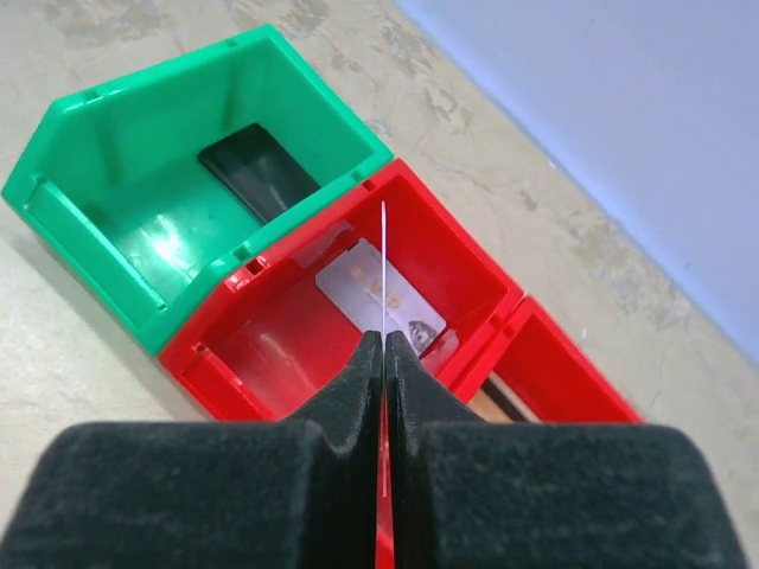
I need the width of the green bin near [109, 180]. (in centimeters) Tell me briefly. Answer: The estimated width of the green bin near [109, 180] is 11.8 cm.
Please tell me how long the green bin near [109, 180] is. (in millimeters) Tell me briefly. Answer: The actual length of the green bin near [109, 180] is close to 182 mm.
